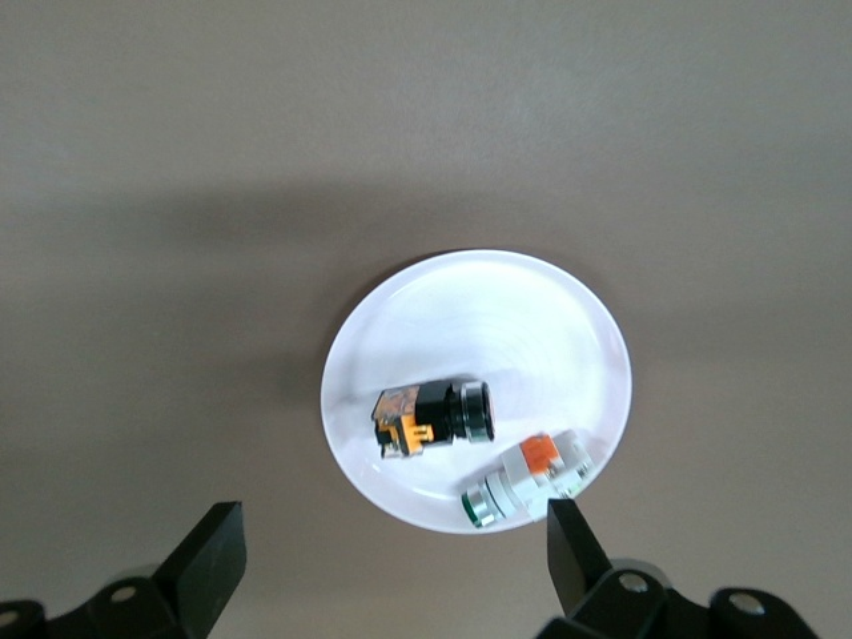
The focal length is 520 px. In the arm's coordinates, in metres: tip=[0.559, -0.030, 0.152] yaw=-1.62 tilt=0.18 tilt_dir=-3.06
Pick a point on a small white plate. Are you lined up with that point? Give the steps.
Small white plate: at (501, 318)
Spot straight below the gripper: (401, 348)
Offset right in the image ≈ 0.060 m
Offset up in the image ≈ 0.017 m
Image right, in the arm's axes = (cos(yaw), sin(yaw)) = (cos(-1.62), sin(-1.62)) = (-0.049, -0.999)
Image up, in the arm's axes = (-sin(yaw), cos(yaw)) = (0.999, -0.049)
Move = offset right × image right + offset up × image up = 0.060 × (-0.049, -0.999) + 0.017 × (0.999, -0.049) = (0.014, -0.061) m
New position = tip + move = (0.559, -0.030) + (0.014, -0.061) = (0.573, -0.091) m
Distance to move = √(0.014² + (-0.061)²) = 0.063 m
Lined up (within 0.02 m)? 0.063 ≥ 0.02, so no
